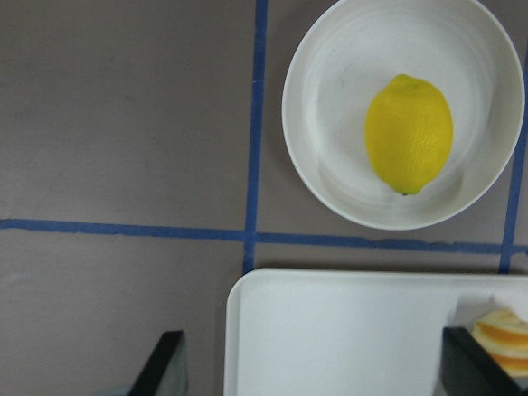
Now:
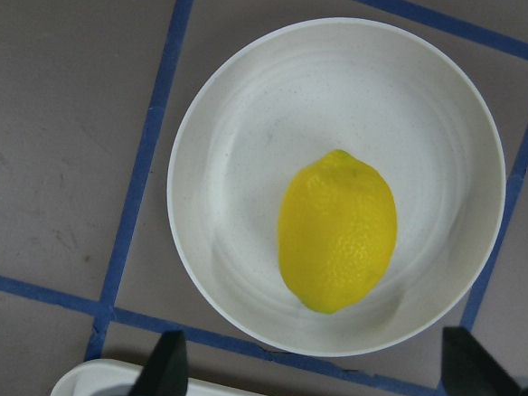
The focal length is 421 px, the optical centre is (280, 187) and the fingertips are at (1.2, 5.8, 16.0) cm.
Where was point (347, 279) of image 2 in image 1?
[426, 159]
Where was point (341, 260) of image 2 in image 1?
[420, 146]
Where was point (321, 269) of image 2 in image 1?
[407, 156]
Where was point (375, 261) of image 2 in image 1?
[443, 143]
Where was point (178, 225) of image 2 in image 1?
[295, 157]
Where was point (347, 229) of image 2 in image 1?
[420, 124]
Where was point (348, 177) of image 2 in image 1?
[412, 90]
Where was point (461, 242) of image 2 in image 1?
[498, 125]
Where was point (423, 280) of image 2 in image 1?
[475, 161]
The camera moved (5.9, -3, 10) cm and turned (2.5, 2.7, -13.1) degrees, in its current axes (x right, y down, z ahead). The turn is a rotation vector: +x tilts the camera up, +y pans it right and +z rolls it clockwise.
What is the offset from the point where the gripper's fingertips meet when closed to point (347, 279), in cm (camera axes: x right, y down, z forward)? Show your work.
Same point in image 1: (426, 159)
Lens distortion: small
Without the rotation = (426, 159) rotated by (-2.5, -2.7, 13.1) degrees = (405, 209)
Disparity in y = 209 - 279 = -70 px
Pixels from centre = 209 - 187 = 22 px
Depth = (focal length * move down - pixels from centre * move ahead) / disparity = (421 * (-3) - 22 * 10) / (-70) = (-1263 - 220) / (-70) = -1483 / (-70) = 21.2 cm
Right of the camera = (x - centre x) * depth / focal length = (347 - 280) * 21.2 / 421 = 3.4 cm
Down from the camera = (y - centre y) * depth / focal length = (279 - 187) * 21.2 / 421 = 4.6 cm
From the fingertips = (right, down, depth) - fingertips = (3.4, 4.6, 21.2) - (1.2, 5.8, 16.0) = (2.2, -1.2, 5.2) cm
Between the fingers? no
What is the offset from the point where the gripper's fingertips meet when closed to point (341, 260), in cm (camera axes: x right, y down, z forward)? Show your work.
Same point in image 1: (420, 146)
Lens distortion: small
Without the rotation = (420, 146) rotated by (-2.5, -2.7, 13.1) degrees = (402, 195)
Disparity in y = 195 - 260 = -65 px
Pixels from centre = 195 - 187 = 8 px
Depth = (focal length * move down - pixels from centre * move ahead) / disparity = (421 * (-3) - 8 * 10) / (-65) = (-1263 - 80) / (-65) = -1343 / (-65) = 20.7 cm
Right of the camera = (x - centre x) * depth / focal length = (341 - 280) * 20.7 / 421 = 3.0 cm
Down from the camera = (y - centre y) * depth / focal length = (260 - 187) * 20.7 / 421 = 3.6 cm
From the fingertips = (right, down, depth) - fingertips = (3.0, 3.6, 20.7) - (1.2, 5.8, 16.0) = (1.8, -2.2, 4.7) cm
Between the fingers? no
